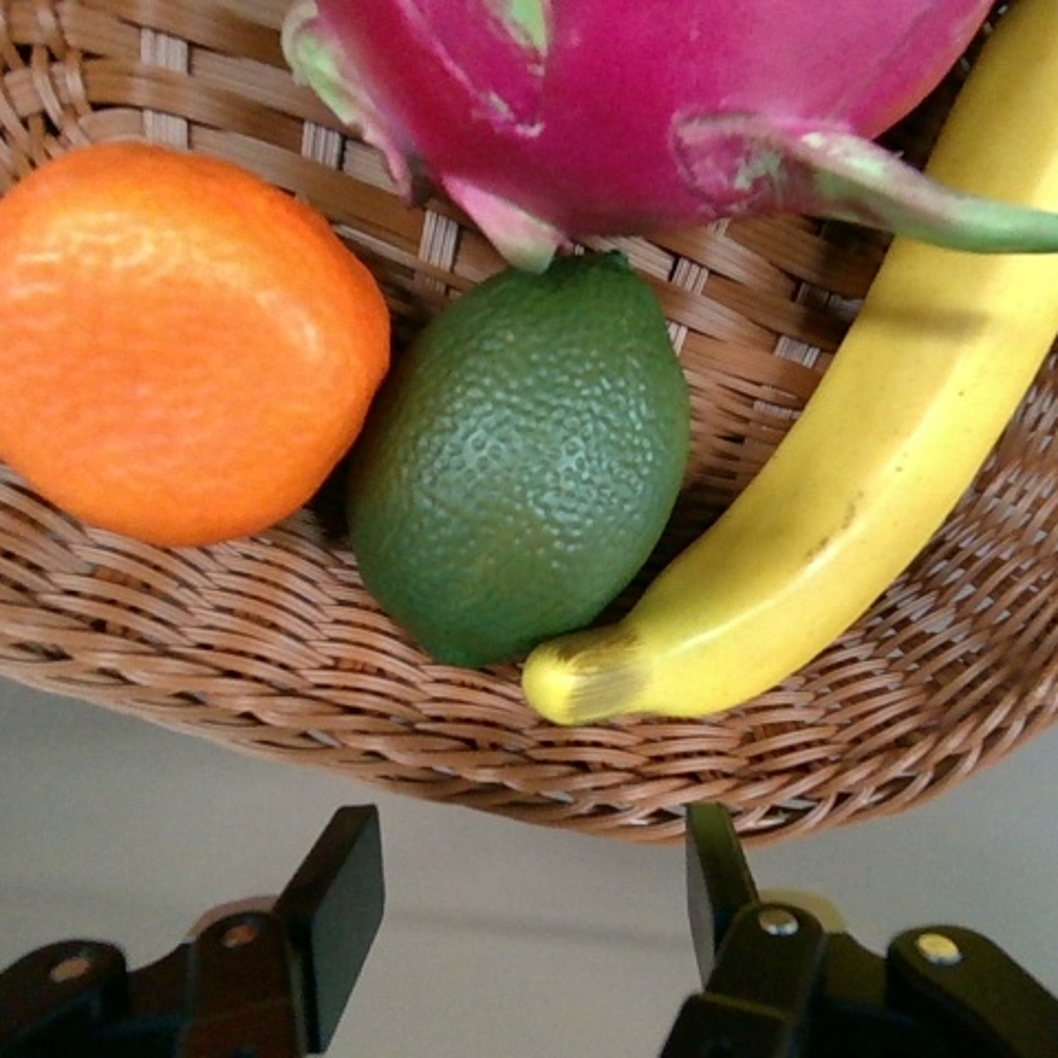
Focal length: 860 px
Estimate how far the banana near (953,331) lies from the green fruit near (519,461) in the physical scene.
About 10.0 centimetres apart.
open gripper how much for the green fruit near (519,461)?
Roughly 8.1 centimetres.
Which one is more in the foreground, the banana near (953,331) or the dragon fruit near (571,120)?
Should be the dragon fruit.
